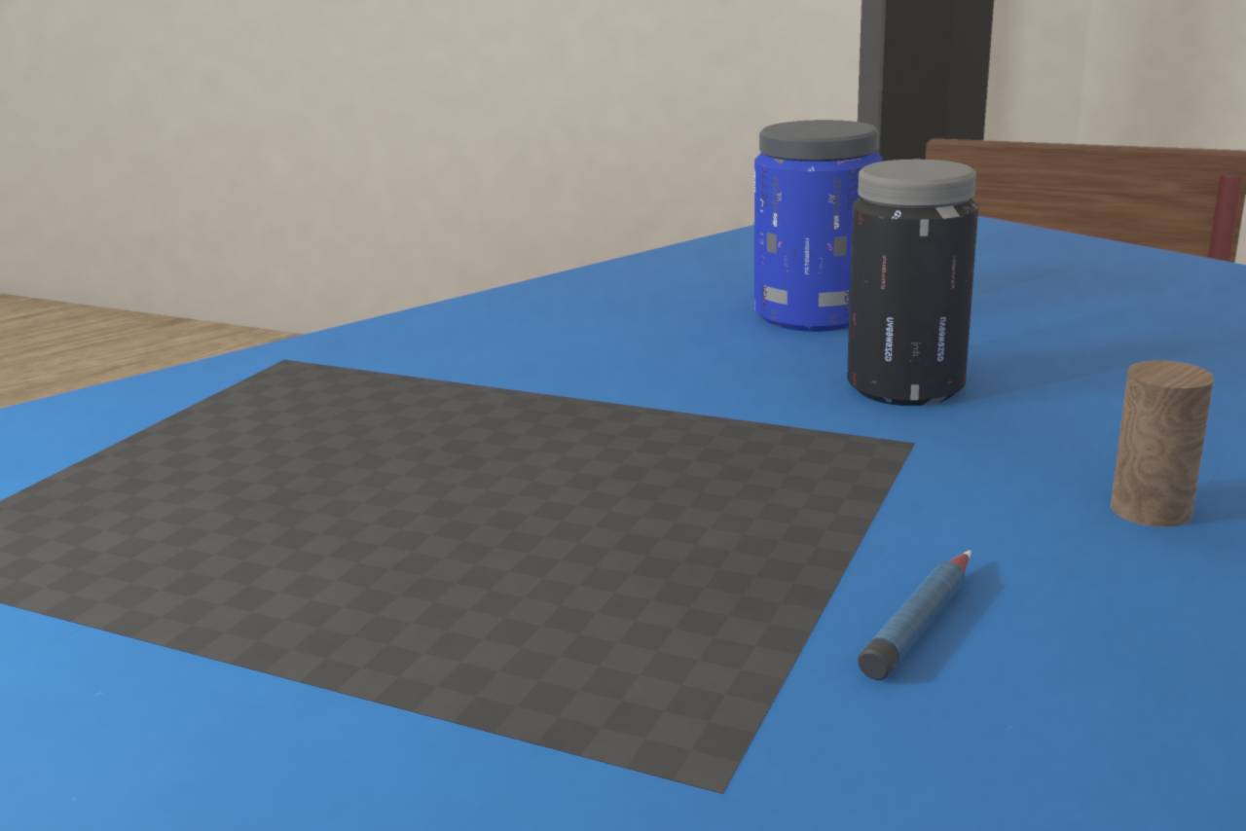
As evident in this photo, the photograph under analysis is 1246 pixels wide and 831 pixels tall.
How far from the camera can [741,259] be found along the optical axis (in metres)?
0.989

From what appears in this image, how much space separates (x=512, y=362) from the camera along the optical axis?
30.62 inches

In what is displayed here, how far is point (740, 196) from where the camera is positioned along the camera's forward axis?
2961 mm

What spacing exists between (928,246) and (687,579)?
0.807ft

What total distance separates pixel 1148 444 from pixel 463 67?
2.878 metres

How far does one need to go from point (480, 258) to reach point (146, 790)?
3.033 metres

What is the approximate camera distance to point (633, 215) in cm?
311.0

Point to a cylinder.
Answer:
(1161,442)

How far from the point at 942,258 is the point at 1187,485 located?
0.179m

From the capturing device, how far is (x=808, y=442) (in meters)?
0.641

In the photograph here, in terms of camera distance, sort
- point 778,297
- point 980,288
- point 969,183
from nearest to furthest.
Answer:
point 969,183, point 778,297, point 980,288

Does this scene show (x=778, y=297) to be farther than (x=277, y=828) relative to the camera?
Yes

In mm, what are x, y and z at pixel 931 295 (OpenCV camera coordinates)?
(167, -65, 652)

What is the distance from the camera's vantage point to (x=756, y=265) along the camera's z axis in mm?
822

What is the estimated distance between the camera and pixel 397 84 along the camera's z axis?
328.2cm

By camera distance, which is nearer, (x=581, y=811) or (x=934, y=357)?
(x=581, y=811)

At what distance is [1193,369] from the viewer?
0.535m

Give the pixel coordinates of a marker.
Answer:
(912, 618)

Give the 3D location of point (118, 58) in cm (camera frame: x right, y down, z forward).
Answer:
(-155.3, -109.8, 369.5)
